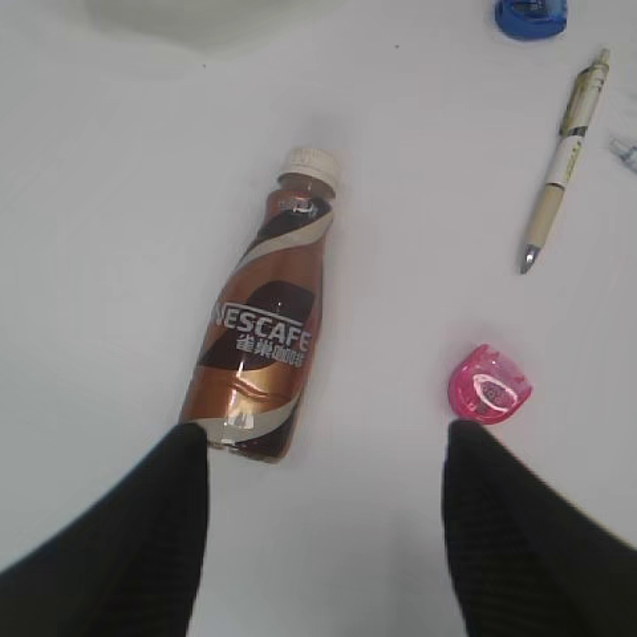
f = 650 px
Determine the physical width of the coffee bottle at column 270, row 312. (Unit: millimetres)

About 51 millimetres

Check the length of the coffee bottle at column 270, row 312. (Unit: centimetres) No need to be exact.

About 16 centimetres

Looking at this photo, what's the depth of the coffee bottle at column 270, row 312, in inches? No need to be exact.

About 12 inches

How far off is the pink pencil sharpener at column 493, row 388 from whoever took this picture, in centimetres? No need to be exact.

About 35 centimetres

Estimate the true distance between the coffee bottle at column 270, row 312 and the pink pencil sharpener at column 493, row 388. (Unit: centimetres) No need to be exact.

About 13 centimetres

